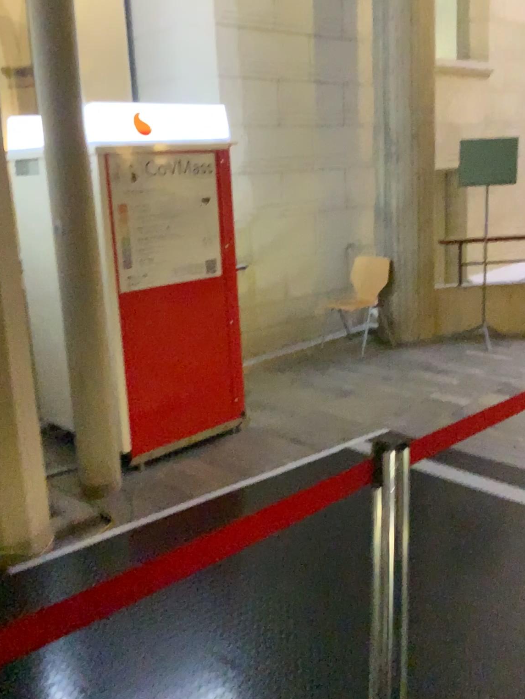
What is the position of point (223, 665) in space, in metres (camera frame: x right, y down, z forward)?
(-0.12, 0.99, 2.37)

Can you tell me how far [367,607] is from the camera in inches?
104

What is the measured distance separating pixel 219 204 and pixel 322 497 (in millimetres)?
3426

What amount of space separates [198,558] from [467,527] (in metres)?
2.58

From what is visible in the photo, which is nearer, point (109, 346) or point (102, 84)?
point (109, 346)

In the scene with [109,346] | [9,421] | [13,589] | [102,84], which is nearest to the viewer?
[13,589]

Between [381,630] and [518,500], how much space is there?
2.44 meters

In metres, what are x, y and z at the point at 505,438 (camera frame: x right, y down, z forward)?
(1.51, 0.55, 4.55)

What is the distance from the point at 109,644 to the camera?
2474 millimetres

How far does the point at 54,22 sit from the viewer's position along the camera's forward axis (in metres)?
3.41

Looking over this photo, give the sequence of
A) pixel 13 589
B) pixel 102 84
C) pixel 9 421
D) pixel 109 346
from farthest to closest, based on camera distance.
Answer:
pixel 102 84, pixel 109 346, pixel 9 421, pixel 13 589

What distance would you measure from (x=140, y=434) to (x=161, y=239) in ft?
3.73

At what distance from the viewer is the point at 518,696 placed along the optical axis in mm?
2193

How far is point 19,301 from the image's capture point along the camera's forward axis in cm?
307

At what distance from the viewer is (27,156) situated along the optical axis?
180 inches

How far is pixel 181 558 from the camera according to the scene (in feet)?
3.30

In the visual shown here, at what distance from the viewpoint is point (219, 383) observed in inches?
183

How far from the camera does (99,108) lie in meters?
3.85

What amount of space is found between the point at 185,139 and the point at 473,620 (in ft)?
9.51

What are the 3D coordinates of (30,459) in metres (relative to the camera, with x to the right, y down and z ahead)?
(-0.99, 0.47, 3.19)

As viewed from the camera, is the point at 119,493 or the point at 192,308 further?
the point at 192,308

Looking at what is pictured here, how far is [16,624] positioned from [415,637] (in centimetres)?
189

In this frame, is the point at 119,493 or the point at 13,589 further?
the point at 119,493
